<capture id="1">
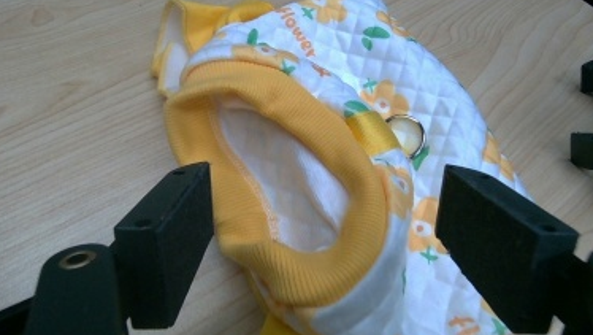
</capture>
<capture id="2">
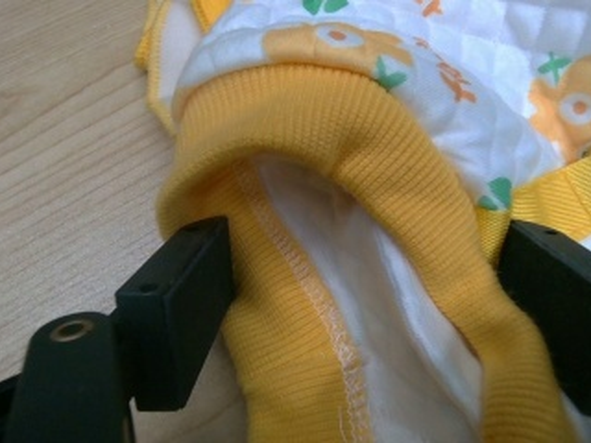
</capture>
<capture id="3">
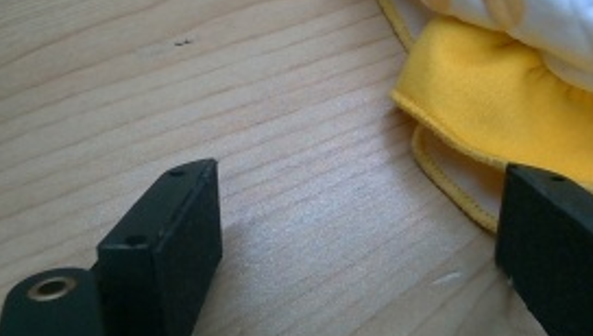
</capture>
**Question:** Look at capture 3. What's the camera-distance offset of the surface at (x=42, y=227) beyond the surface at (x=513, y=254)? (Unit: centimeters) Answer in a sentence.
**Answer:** Depth-wise, the surface at (x=42, y=227) exceeds the surface at (x=513, y=254) by 2.5 centimeters.

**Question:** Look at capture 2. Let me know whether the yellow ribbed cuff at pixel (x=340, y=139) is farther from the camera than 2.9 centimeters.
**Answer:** Yes

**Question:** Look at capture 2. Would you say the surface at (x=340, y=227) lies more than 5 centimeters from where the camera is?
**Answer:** Yes

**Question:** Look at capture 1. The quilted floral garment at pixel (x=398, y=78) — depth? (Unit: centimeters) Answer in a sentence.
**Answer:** From the look of it, the quilted floral garment at pixel (x=398, y=78) is 18.4 centimeters from the camera.

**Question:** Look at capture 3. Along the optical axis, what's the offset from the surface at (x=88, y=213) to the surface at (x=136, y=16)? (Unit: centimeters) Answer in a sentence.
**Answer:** Relative to the camera, the surface at (x=136, y=16) is deeper than the surface at (x=88, y=213) by 3.2 centimeters.

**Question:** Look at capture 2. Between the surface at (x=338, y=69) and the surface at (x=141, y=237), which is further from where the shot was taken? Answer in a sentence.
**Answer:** Between the surface at (x=141, y=237) and the surface at (x=338, y=69), the greater distance from the camera belongs to the surface at (x=141, y=237).

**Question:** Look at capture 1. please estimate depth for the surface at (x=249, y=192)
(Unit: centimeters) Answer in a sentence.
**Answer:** Seen from the camera, the surface at (x=249, y=192) lies at a depth of 14.4 centimeters.

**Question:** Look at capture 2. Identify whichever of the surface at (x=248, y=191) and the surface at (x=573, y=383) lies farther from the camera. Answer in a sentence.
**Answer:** Between the surface at (x=248, y=191) and the surface at (x=573, y=383), the one lying at greater depth is the surface at (x=248, y=191).

